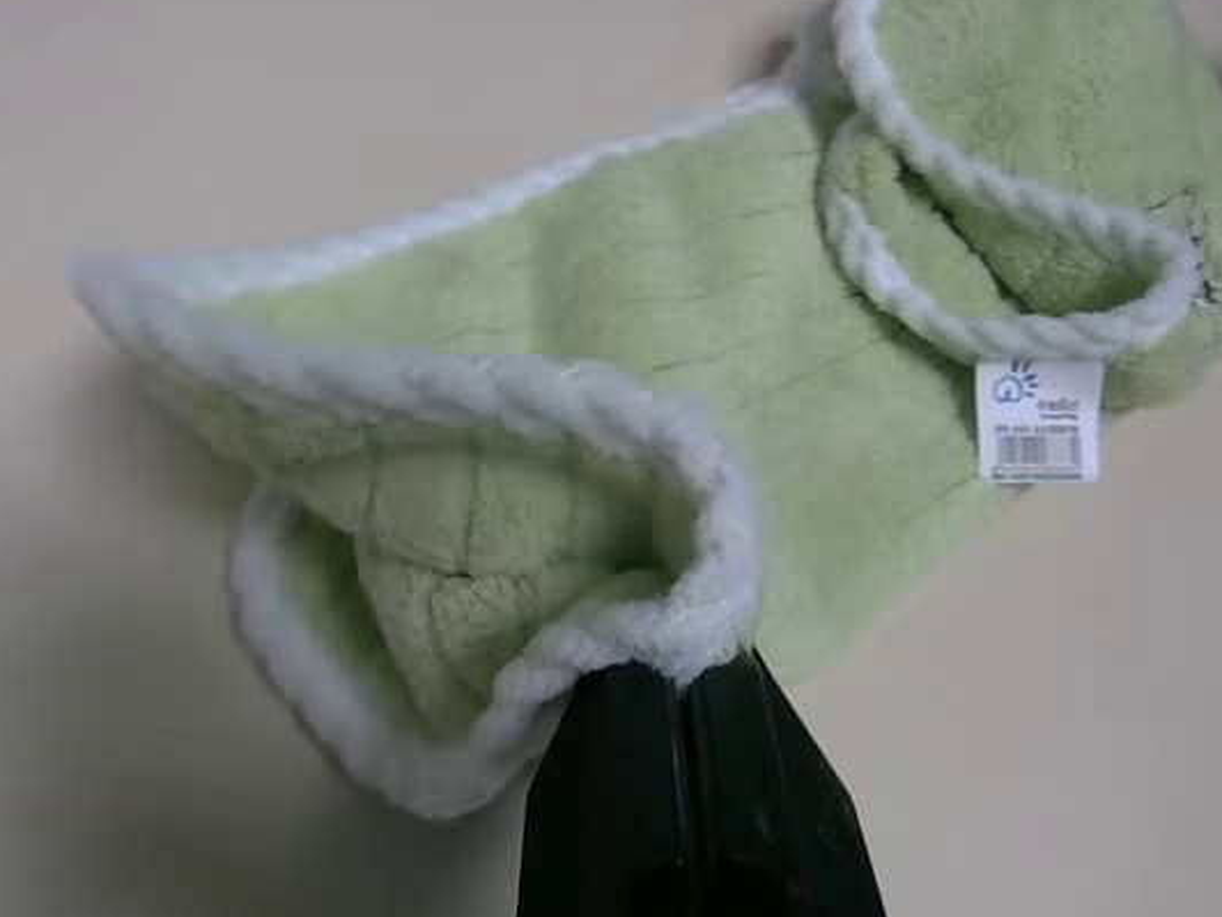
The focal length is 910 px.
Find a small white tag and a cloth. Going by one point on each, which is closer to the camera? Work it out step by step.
Small white tag: at (1034, 405), depth: about 16.0 cm
Cloth: at (621, 405), depth: about 10.3 cm
Compare the depths: 10.3 < 16.0
Answer: cloth
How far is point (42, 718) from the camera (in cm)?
13.2
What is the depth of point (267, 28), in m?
0.182
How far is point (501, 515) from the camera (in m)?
0.112
